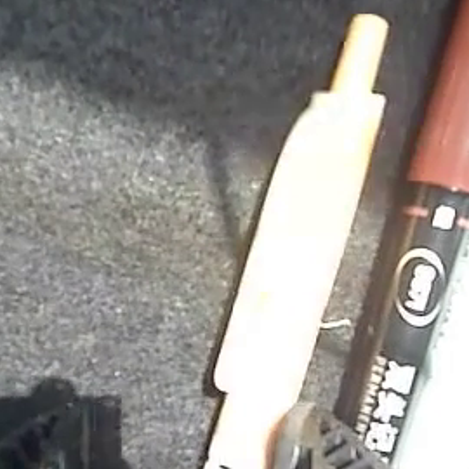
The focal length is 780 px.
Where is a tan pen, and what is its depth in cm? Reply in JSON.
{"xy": [304, 223], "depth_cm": 12.4}
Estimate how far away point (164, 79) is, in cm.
12.6
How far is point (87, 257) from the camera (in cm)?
12.9
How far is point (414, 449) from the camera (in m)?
0.129
